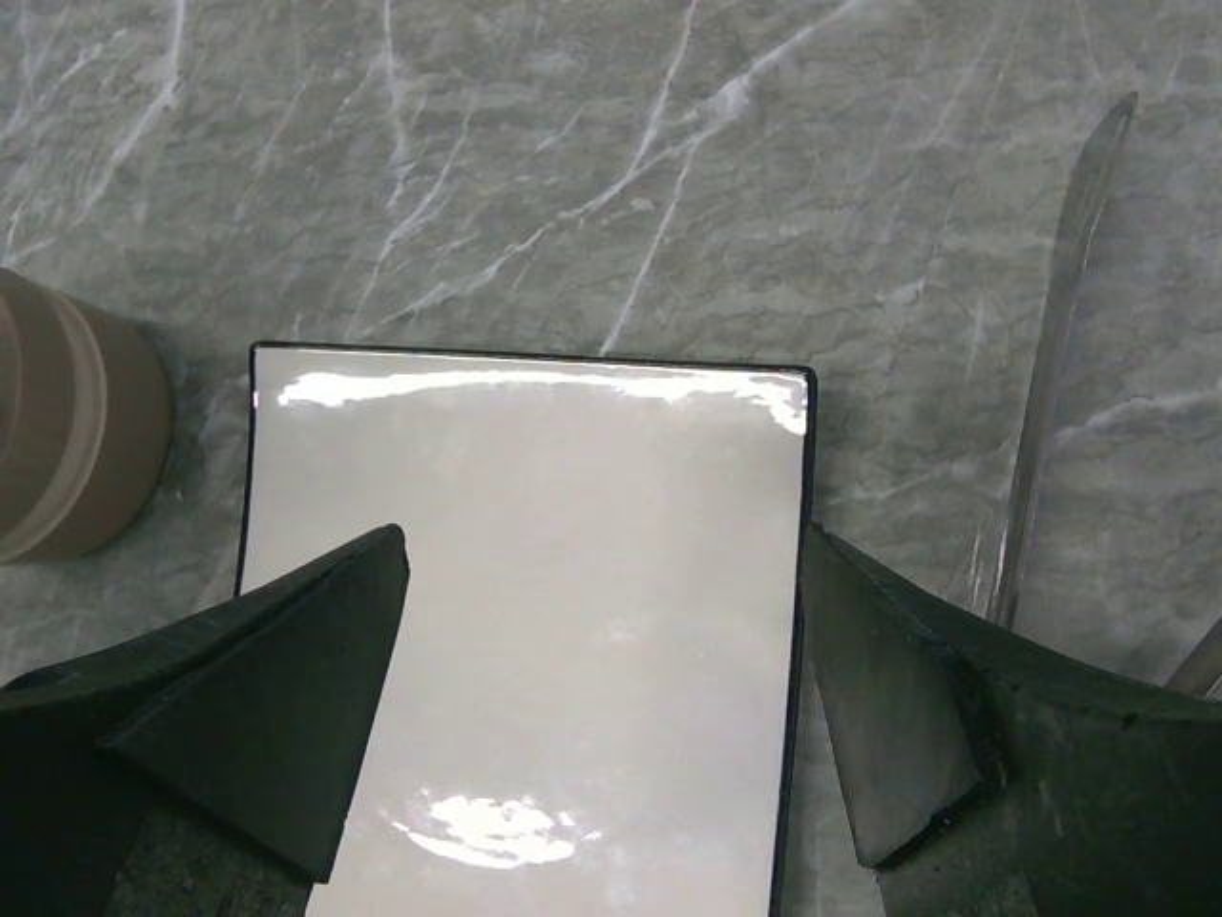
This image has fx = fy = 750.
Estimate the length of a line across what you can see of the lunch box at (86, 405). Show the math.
True size ≈ 10.1 cm
Edges: (86, 304), (86, 553)
Apparent size = 553 − 304 = 249 px
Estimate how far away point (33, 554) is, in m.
0.289
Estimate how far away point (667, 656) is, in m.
0.257
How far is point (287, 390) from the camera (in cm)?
28.7
